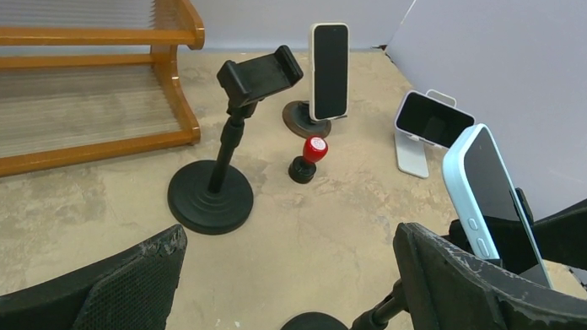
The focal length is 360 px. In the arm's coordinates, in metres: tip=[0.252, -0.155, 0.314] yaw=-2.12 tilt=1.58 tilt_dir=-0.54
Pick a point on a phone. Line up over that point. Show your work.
Phone: at (493, 197)
Spot straight below the gripper: below the image
Gap right in the image: about 0.117 m
Gap up in the image: about 0.049 m
Image right, in the arm's axes = (cos(yaw), sin(yaw)) = (cos(-2.12), sin(-2.12)) = (-0.522, -0.853)
Image up, in the arm's axes = (-sin(yaw), cos(yaw)) = (0.853, -0.522)
Move = gap right * image right + gap up * image up = 0.117 * (-0.522, -0.853) + 0.049 * (0.853, -0.522) = (-0.019, -0.125) m
Target = tip + move = (0.252, -0.155) + (-0.019, -0.125) = (0.233, -0.280) m
Distance to move = sqrt((-0.019)^2 + (-0.125)^2) = 0.126 m
Lined up before the move (within 0.02 m)? 0.126 >= 0.02, so no
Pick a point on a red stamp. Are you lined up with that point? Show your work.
Red stamp: at (313, 153)
Spot straight below the gripper: below the image
Gap right in the image: about 0.090 m
Gap up in the image: about 0.291 m
Image right, in the arm's axes = (cos(yaw), sin(yaw)) = (cos(-2.12), sin(-2.12)) = (-0.522, -0.853)
Image up, in the arm's axes = (-sin(yaw), cos(yaw)) = (0.853, -0.522)
Move = gap right * image right + gap up * image up = 0.090 * (-0.522, -0.853) + 0.291 * (0.853, -0.522) = (0.201, -0.229) m
Target = tip + move = (0.252, -0.155) + (0.201, -0.229) = (0.453, -0.384) m
Distance to move = sqrt(0.201^2 + (-0.229)^2) = 0.305 m
Lined up (within 0.02 m)? 0.305 >= 0.02, so no
